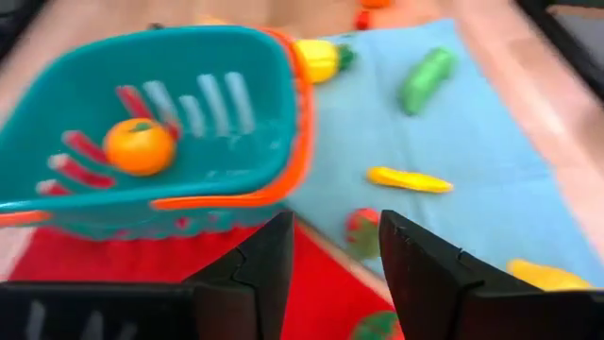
Q1. If the robot clears objects from right to left in the image, which does it pick first, the cucumber or the orange located at (x=139, y=145)?
A1. the cucumber

Q2. After rotating the picture half a turn, is the orange located at (x=139, y=145) on the right or left of the cucumber?
A2. right

